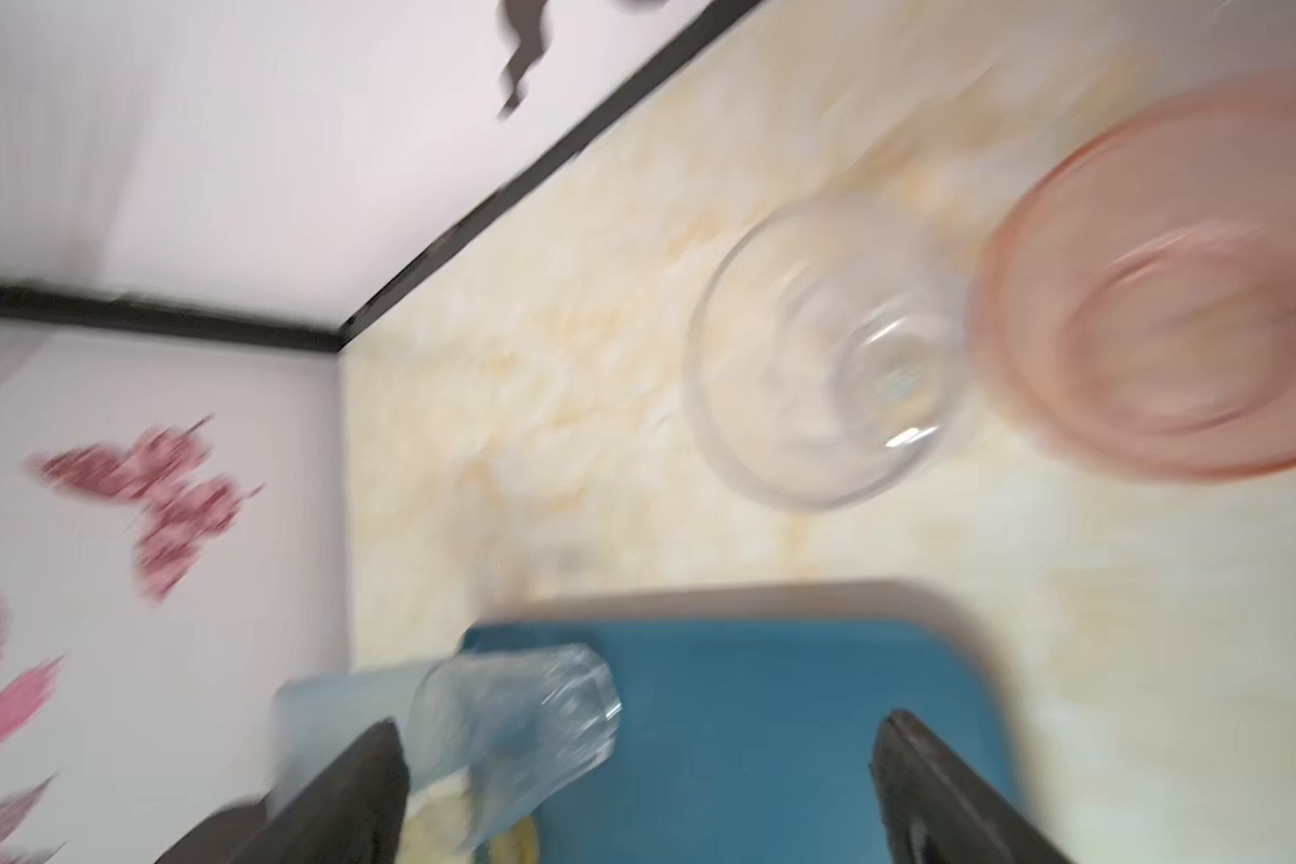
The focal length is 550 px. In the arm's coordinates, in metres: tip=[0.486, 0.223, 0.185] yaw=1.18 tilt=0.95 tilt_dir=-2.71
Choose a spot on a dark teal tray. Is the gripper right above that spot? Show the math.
Dark teal tray: pixel (719, 838)
Going straight down, the gripper lands at: (946, 607)
Offset right in the image: about -0.110 m
Offset up in the image: about -0.118 m
Image right, in the arm's axes = (cos(yaw), sin(yaw)) = (cos(1.18), sin(1.18)) = (0.381, 0.925)
Image up, in the arm's axes = (-sin(yaw), cos(yaw)) = (-0.925, 0.381)
Move = offset right * image right + offset up * image up = -0.110 * (0.381, 0.925) + (-0.118) * (-0.925, 0.381) = (0.067, -0.147) m
Goal = tip + move = (0.486, 0.223) + (0.067, -0.147) = (0.553, 0.076) m
Length of the move = sqrt(0.067^2 + (-0.147)^2) = 0.162 m
Lined up (within 0.02 m)? 0.162 >= 0.02, so no
